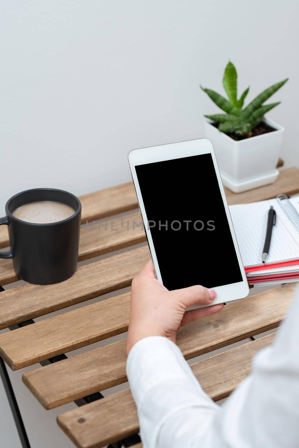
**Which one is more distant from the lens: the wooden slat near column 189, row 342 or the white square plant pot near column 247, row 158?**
white square plant pot

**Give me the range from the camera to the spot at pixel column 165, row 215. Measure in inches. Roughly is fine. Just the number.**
36

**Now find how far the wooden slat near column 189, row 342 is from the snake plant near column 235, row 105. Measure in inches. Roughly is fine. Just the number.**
17

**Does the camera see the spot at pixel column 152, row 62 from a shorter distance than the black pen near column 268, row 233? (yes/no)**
No

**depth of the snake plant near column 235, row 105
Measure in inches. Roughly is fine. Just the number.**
46

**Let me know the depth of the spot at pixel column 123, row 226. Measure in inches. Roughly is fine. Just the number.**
45

